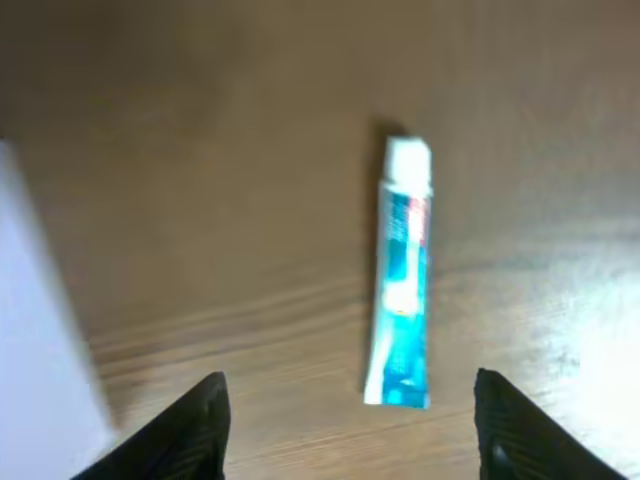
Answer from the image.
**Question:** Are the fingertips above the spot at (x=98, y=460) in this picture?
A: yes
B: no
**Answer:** A

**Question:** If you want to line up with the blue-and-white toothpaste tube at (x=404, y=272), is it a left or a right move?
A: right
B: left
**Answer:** A

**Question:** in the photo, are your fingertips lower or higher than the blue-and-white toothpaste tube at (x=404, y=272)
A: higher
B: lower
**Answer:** B

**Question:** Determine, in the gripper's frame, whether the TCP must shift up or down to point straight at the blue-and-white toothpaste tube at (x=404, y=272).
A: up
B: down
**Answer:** B

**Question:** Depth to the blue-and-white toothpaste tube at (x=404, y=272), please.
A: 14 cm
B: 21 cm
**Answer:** B

